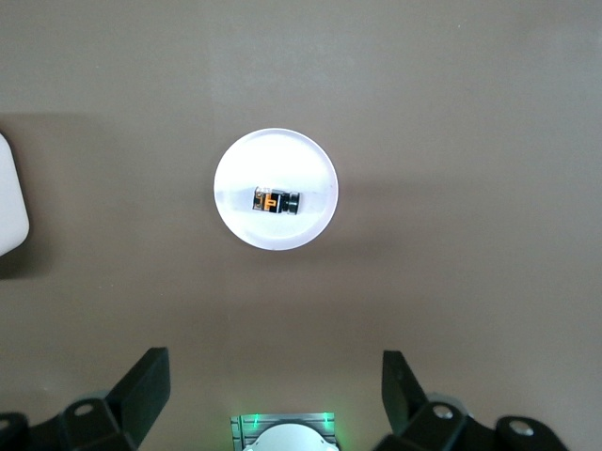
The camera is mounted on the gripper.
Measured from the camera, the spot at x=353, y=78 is 510 mm away.
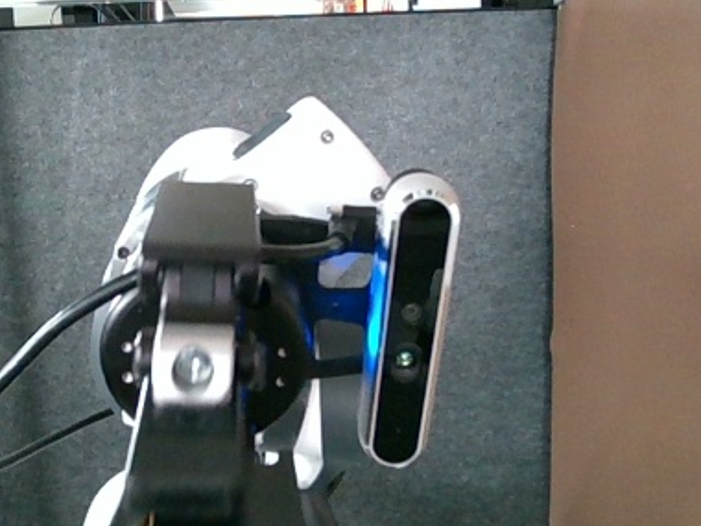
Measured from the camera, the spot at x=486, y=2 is 1439 mm away.
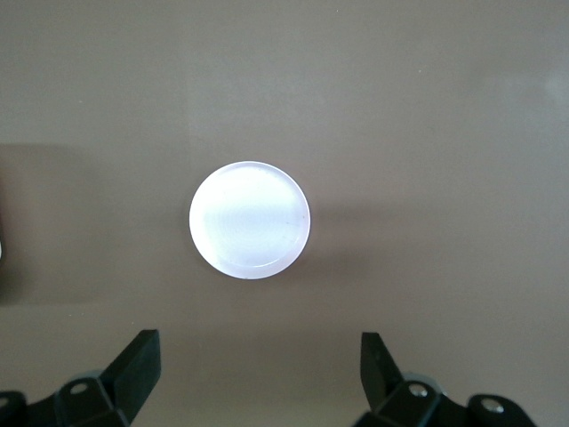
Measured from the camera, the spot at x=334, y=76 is 509 mm away.
